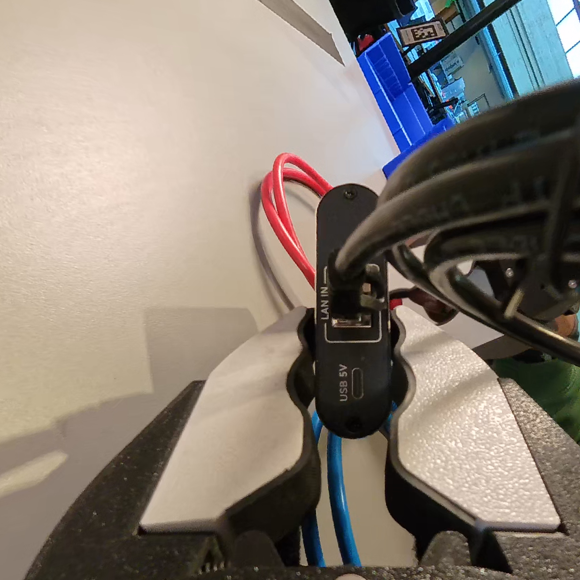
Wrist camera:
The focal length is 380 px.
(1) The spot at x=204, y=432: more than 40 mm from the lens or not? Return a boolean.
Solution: True
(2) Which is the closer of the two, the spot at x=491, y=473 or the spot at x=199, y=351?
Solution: Looks like the spot at x=491, y=473.
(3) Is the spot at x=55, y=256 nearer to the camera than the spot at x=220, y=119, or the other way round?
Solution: Closer: the spot at x=55, y=256
